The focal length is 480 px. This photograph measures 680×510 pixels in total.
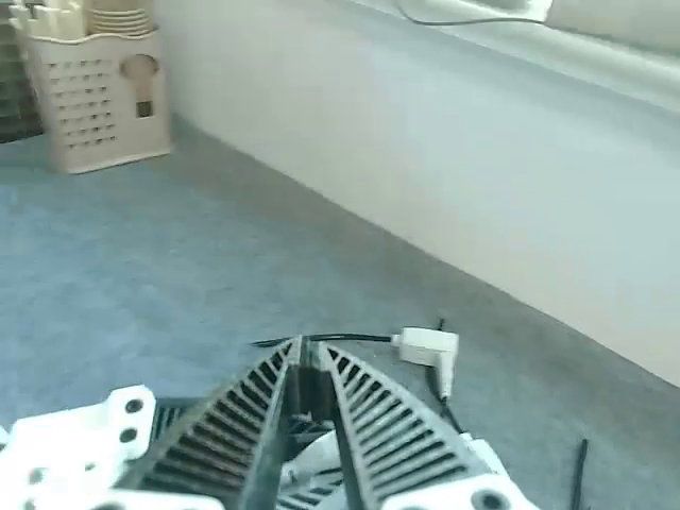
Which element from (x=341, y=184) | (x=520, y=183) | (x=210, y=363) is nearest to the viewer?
(x=210, y=363)

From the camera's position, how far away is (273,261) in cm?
51.3

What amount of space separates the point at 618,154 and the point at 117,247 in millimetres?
489

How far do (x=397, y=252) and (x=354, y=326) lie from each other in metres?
0.137

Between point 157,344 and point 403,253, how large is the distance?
283mm

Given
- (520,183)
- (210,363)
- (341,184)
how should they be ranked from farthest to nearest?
(341,184)
(520,183)
(210,363)

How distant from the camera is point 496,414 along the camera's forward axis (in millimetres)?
397

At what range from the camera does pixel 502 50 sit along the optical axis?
41.4 centimetres

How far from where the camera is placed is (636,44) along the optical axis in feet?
1.160

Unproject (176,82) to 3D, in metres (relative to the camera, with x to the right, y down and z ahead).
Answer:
(-0.265, -0.265, 0.738)

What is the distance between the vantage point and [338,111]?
584mm

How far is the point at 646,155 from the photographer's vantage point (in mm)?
414

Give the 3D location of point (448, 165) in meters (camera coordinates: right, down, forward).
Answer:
(0.109, -0.099, 0.525)

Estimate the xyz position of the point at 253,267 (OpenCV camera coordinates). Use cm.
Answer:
(-10.1, 1.3, 50.2)

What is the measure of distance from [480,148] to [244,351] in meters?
0.309

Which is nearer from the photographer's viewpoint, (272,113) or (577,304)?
(577,304)

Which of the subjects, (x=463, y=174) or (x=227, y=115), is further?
(x=227, y=115)

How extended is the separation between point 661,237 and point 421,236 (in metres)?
0.245

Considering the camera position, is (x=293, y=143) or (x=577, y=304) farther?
(x=293, y=143)

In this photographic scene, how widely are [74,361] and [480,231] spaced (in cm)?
41.0

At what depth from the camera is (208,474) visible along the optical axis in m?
0.080

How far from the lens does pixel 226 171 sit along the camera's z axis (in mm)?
651

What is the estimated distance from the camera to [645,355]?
18.86 inches
